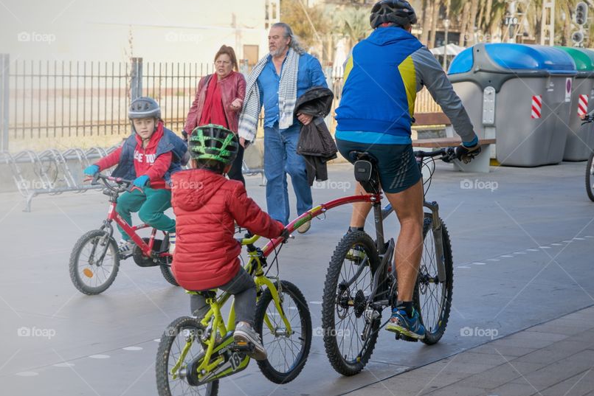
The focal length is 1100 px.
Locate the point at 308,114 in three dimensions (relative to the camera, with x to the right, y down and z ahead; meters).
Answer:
(0.09, -0.70, 9.17)

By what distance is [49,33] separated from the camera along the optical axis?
43.4 meters

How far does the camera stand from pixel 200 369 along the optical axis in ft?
16.0

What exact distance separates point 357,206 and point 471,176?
1184cm

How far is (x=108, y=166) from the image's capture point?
26.5 ft

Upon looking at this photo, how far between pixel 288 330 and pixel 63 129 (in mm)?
12684

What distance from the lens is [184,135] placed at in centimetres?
1137

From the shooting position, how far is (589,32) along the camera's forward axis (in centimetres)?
5644

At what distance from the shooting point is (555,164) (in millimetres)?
20774

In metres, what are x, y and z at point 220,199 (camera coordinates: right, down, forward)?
(-0.35, 0.01, 5.07)

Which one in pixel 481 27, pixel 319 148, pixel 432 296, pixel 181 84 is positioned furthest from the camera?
pixel 481 27

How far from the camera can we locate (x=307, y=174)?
9750 millimetres

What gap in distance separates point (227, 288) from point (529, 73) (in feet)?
51.5

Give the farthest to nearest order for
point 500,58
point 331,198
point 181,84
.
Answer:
point 181,84, point 500,58, point 331,198

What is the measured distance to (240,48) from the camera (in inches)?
2056

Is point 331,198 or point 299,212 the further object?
point 331,198

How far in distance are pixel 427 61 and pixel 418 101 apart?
21388 millimetres

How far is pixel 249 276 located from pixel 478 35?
5321 cm

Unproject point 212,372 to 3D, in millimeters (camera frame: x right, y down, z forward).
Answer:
(-378, 783, 4955)

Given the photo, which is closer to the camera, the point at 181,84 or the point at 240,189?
the point at 240,189

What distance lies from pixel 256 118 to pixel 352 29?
163 feet

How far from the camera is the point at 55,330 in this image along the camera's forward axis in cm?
682

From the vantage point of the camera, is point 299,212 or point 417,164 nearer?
point 417,164
